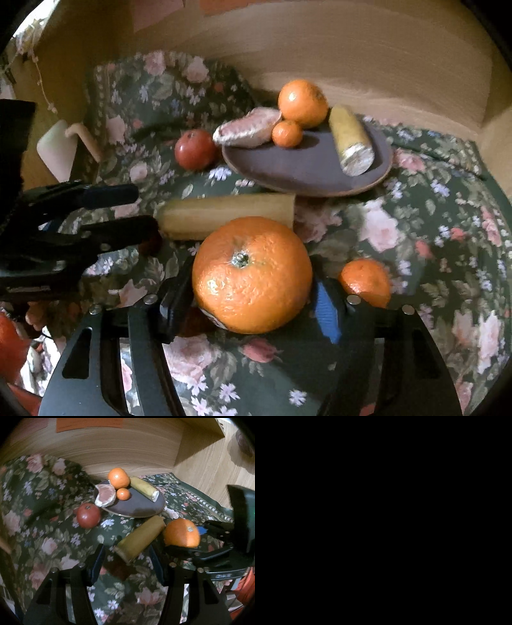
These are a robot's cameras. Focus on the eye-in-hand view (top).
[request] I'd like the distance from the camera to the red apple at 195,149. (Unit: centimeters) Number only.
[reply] 19.8
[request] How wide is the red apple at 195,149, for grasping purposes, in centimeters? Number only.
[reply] 4.7
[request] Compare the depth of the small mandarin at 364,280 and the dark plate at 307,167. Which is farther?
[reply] dark plate
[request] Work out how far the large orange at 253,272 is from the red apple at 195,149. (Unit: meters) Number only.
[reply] 0.164
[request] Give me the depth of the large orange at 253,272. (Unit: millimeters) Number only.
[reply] 76
